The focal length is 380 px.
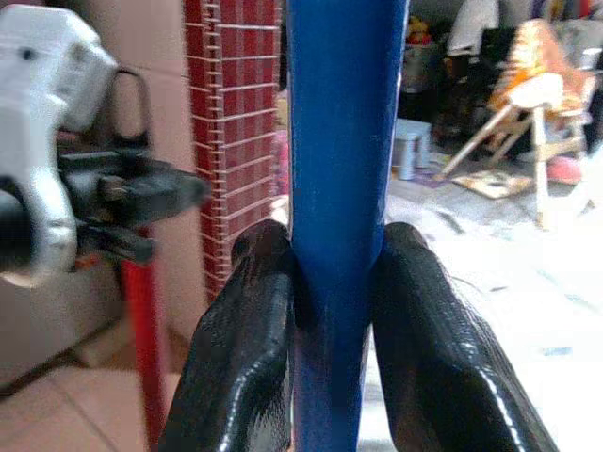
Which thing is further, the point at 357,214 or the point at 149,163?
the point at 149,163

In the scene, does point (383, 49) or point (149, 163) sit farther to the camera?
point (149, 163)

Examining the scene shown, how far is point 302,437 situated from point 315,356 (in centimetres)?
3.0

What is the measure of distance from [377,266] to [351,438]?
56 millimetres

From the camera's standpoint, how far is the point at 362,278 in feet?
0.26

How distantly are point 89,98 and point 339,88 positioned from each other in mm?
165

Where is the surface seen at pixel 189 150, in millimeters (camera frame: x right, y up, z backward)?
(-222, 142, -772)

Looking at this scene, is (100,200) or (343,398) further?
(100,200)

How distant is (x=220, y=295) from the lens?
7.1cm

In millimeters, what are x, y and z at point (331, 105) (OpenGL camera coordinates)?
(5, 20, -66)

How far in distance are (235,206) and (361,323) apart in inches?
29.21

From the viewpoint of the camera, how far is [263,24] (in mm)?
715

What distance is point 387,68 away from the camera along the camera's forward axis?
0.211ft

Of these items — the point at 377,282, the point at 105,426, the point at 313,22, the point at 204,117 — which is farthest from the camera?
the point at 105,426

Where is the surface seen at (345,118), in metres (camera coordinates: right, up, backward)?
(0.008, 0.018, -0.066)

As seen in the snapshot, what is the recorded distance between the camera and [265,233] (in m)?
0.09

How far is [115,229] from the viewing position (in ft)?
0.66

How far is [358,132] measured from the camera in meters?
0.07

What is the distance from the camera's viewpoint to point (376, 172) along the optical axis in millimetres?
71

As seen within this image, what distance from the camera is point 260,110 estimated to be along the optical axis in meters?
0.78

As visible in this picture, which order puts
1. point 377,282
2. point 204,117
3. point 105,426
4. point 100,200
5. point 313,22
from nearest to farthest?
point 313,22 < point 377,282 < point 100,200 < point 204,117 < point 105,426

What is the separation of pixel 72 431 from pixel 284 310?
1062 millimetres

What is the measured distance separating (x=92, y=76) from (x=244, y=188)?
25.13 inches
